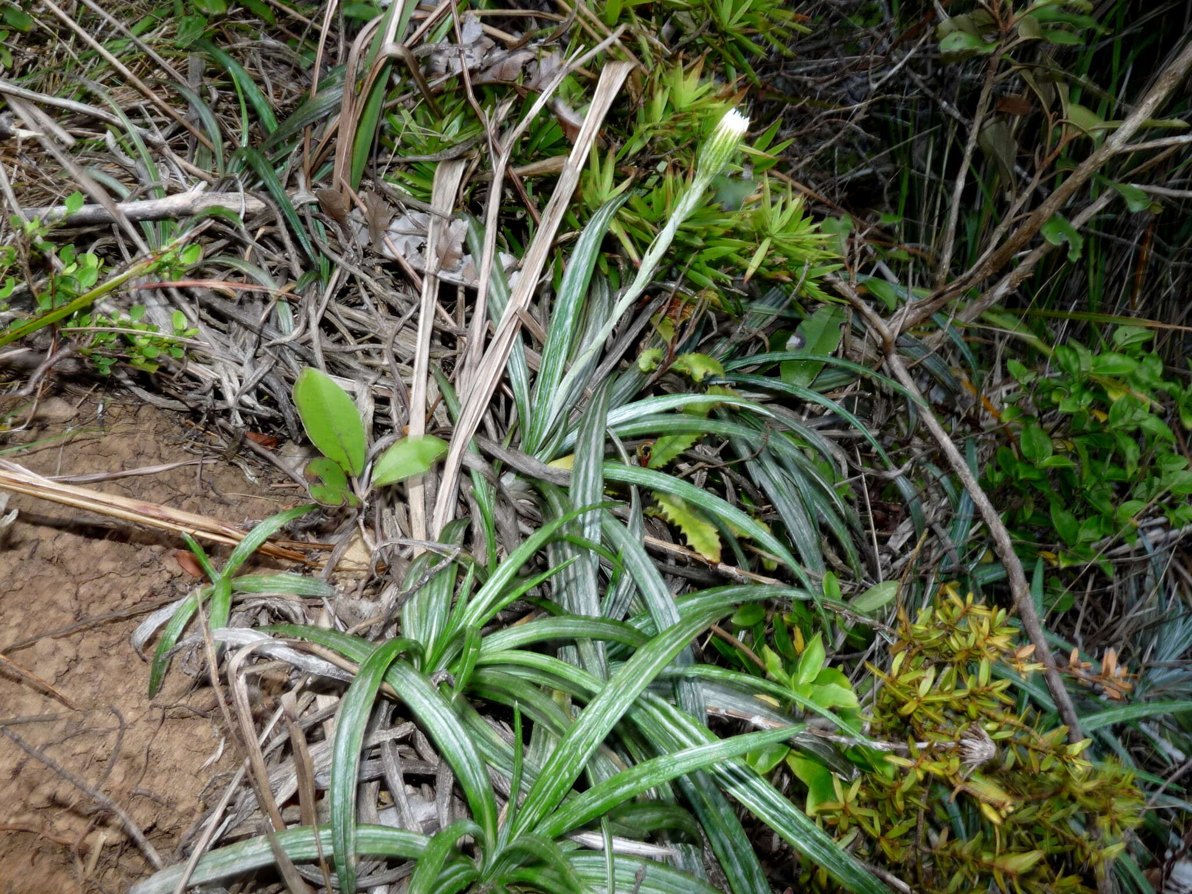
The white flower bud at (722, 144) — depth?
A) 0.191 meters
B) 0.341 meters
B) 0.341 meters
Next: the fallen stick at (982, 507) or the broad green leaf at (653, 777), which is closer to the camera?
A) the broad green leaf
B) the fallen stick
A) the broad green leaf
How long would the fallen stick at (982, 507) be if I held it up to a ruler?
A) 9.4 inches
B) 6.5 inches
A) 9.4 inches
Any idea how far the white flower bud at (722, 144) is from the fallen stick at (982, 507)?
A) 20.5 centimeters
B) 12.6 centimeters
A) 20.5 centimeters
